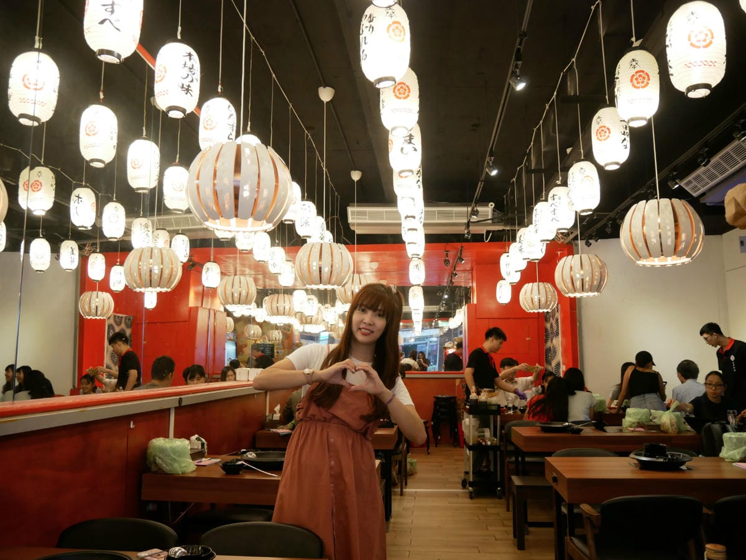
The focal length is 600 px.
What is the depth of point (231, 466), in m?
3.17
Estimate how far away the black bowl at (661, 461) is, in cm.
327.0
